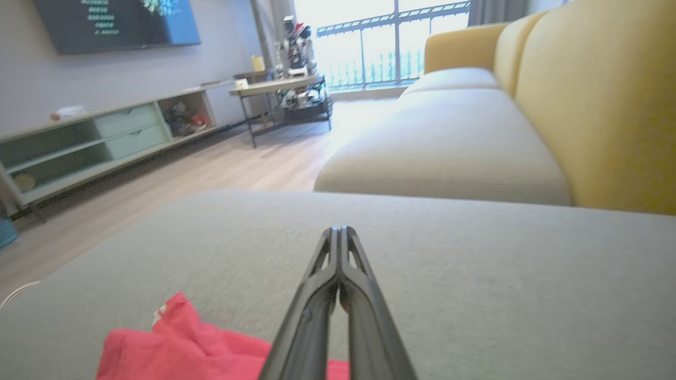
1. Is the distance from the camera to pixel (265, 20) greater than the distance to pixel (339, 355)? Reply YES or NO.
YES.
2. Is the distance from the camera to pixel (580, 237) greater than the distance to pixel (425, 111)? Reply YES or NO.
NO.
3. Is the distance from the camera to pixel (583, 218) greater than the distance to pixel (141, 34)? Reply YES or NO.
NO.
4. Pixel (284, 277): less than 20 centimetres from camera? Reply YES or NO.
NO.
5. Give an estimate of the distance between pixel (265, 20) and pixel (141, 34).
Looks like 157.7 centimetres.
